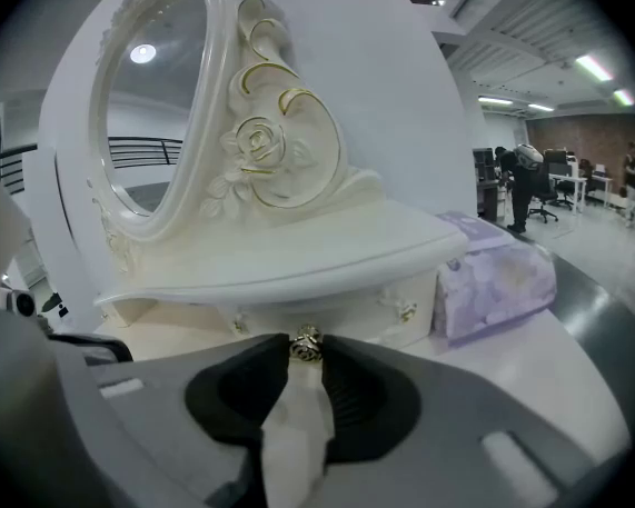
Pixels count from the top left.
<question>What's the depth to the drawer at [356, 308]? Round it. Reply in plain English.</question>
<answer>Its depth is about 4 inches.</answer>
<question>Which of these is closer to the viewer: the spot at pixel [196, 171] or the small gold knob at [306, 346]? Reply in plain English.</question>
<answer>The small gold knob at [306, 346] is closest.</answer>
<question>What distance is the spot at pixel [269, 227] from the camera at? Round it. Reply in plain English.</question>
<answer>8 inches, roughly.</answer>
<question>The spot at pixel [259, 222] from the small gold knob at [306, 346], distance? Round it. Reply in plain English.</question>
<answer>Approximately 7 inches.</answer>
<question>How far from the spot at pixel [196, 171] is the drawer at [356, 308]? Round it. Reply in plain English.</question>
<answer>The distance is about 10 inches.</answer>
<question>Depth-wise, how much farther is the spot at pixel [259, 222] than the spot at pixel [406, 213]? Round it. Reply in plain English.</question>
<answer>Close to 4 inches.</answer>
